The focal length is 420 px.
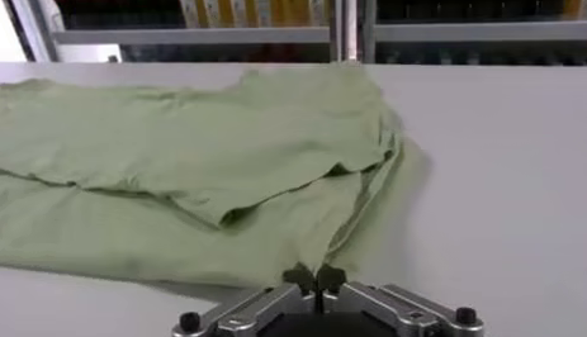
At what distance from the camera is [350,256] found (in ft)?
0.896

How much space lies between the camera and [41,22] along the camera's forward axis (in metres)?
2.065

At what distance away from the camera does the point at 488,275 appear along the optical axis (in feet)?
0.814

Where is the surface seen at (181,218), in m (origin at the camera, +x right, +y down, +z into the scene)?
(-0.085, 0.038, 0.320)

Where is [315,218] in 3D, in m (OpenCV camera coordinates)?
(0.015, 0.035, 0.295)

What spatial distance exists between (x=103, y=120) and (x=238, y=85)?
0.554ft

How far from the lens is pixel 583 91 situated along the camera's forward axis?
0.453 m

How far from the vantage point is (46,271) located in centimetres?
28.7

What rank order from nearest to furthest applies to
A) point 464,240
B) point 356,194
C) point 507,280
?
point 507,280 → point 464,240 → point 356,194

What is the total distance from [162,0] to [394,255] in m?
1.140

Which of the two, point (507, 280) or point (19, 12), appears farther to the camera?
point (19, 12)

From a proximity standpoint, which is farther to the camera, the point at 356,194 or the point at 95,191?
the point at 95,191

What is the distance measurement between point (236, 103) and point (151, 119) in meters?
0.099

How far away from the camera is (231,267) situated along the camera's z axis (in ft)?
0.904

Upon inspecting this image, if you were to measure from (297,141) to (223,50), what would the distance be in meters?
1.070

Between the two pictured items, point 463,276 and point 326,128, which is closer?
point 463,276

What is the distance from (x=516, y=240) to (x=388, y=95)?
258mm

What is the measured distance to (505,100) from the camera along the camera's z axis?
1.482 ft

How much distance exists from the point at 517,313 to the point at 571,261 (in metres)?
0.060

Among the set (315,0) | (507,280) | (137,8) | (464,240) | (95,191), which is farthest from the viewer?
(137,8)

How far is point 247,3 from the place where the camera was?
112.3 centimetres

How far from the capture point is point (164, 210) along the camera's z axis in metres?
0.331

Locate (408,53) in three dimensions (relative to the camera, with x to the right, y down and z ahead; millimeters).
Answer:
(339, -335, 1236)
